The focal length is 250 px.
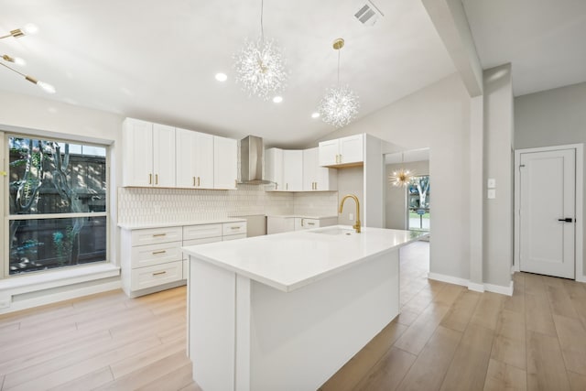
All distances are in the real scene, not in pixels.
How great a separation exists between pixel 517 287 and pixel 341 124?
11.2ft

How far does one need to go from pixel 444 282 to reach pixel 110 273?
4712 mm

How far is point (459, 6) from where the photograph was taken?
2.23m

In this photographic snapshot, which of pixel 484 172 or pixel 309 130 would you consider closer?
pixel 484 172

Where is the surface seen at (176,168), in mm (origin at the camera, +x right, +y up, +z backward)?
(-1723, 392, -3641)

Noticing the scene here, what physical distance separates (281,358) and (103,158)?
3.75 metres

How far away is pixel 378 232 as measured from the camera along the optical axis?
2.53m

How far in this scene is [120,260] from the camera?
3480 millimetres

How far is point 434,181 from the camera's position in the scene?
3.85m

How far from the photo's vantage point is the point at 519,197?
4.20m

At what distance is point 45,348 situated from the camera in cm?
206

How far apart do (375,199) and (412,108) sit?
1604 mm

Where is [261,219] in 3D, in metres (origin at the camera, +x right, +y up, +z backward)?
(-0.65, -0.49, -5.11)

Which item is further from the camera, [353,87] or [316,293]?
[353,87]

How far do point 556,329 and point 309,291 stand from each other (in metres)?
2.64

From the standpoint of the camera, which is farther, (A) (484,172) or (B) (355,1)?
(A) (484,172)

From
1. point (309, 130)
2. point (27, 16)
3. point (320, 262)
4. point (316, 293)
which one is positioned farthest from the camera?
point (309, 130)

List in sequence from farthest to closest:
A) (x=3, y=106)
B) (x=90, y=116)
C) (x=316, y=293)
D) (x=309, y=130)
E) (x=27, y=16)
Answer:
(x=309, y=130) → (x=90, y=116) → (x=3, y=106) → (x=27, y=16) → (x=316, y=293)

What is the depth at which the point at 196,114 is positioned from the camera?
3.71 m

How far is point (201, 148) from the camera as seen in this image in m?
3.93

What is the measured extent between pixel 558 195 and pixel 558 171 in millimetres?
373

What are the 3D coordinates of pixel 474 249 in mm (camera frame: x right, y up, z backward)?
(2492, -741, -3383)

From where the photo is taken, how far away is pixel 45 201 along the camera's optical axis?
124 inches
